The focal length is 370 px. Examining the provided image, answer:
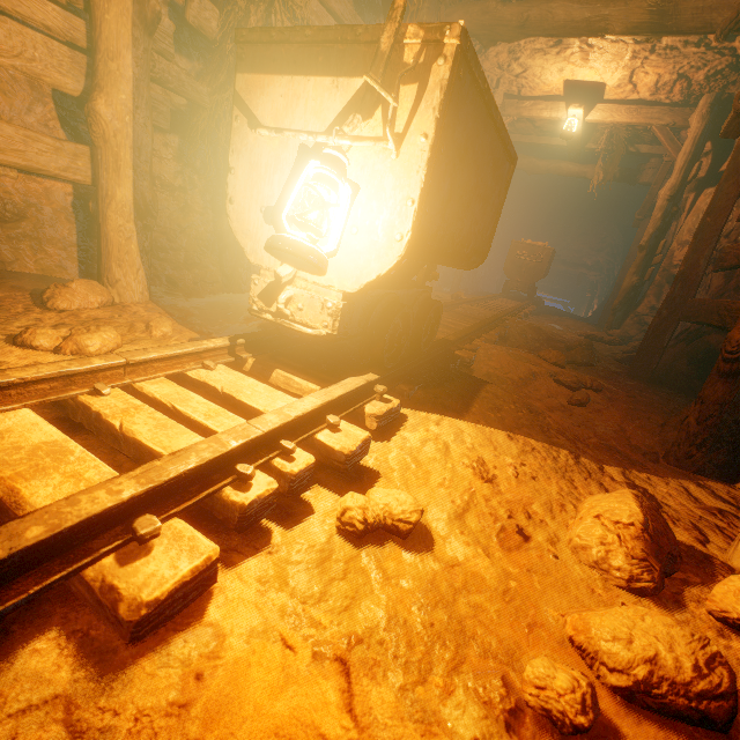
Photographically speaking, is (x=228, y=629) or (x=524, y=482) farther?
(x=524, y=482)

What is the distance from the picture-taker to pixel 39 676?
630 mm

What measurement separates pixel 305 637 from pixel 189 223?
3.79 meters

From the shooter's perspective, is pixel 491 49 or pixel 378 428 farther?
pixel 491 49

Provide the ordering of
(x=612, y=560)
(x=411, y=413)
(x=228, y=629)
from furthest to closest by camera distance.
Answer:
(x=411, y=413), (x=612, y=560), (x=228, y=629)

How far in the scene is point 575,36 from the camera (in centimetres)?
443

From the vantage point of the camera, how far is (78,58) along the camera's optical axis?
94.9 inches

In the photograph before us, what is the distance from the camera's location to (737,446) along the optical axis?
2.11 m

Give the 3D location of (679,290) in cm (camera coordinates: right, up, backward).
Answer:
(345, 88, -413)

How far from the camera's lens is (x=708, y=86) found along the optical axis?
6.18 metres

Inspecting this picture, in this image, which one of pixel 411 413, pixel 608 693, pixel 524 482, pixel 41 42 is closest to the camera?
pixel 608 693

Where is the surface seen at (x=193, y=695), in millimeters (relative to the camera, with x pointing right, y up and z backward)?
(-322, -594, -675)

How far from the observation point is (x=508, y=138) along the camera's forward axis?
2.10 meters

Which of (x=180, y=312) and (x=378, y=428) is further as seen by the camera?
(x=180, y=312)

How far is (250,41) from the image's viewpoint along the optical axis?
1.56 m

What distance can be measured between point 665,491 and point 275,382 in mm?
2132

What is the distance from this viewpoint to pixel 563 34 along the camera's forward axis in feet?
14.6

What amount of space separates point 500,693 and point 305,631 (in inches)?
17.9

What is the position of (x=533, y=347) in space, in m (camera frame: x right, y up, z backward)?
(2.26, 0.31, -5.12)

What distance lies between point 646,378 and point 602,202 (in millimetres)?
12347

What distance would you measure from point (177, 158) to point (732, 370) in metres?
4.49

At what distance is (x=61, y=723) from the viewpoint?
58 cm

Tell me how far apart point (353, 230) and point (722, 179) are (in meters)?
4.61
